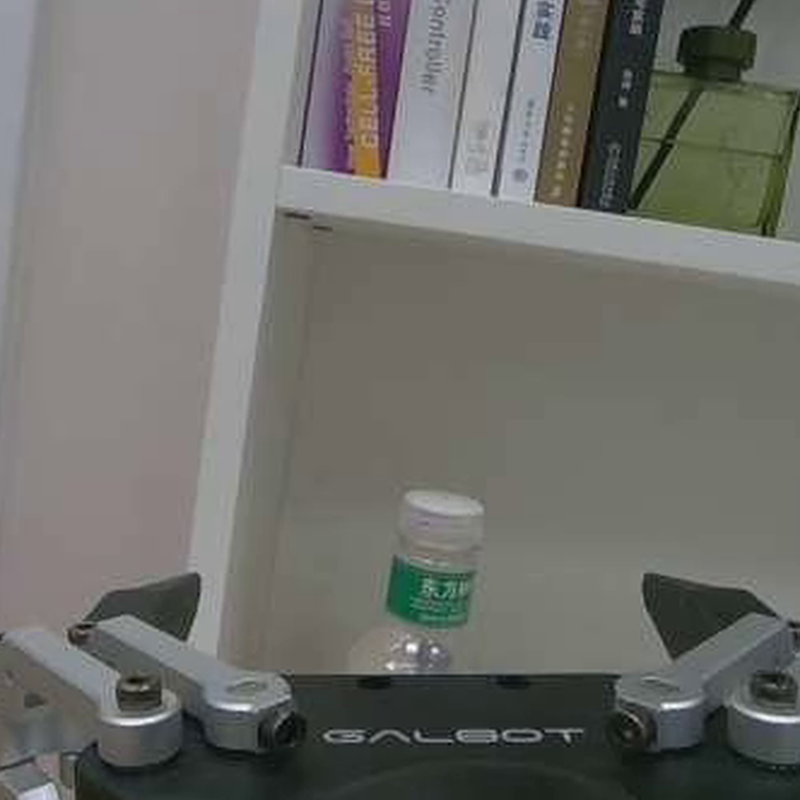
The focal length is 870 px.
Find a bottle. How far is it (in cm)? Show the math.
Location: (432, 572)
Edge pixels: (388, 578), (468, 604)
Apparent size = √((468 - 388)² + (604 - 578)²) = 84 px
Physical size ≈ 3.8 cm
Distance = focal length · physical size / apparent size = 870 · 3.8 / 84 = 39.4 cm
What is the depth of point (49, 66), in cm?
56.6
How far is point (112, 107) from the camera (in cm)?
56.8
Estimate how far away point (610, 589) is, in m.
0.58
